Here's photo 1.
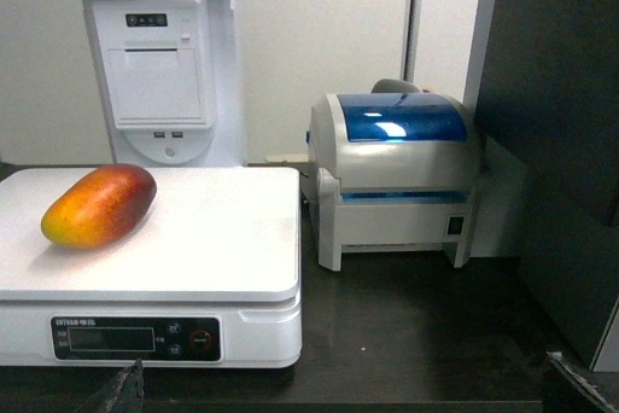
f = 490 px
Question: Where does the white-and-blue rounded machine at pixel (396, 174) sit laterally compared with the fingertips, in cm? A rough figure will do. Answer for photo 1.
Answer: right by 9 cm

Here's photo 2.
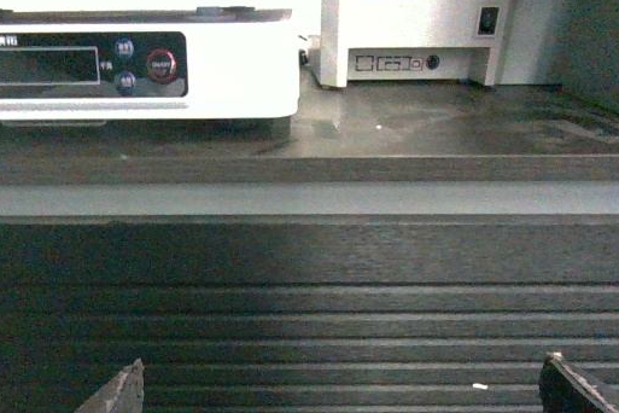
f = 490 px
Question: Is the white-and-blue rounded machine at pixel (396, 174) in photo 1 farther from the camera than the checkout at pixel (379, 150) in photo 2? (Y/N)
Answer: Y

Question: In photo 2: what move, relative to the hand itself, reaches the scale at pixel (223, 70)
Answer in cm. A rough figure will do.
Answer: left by 5 cm, up by 3 cm and forward by 23 cm

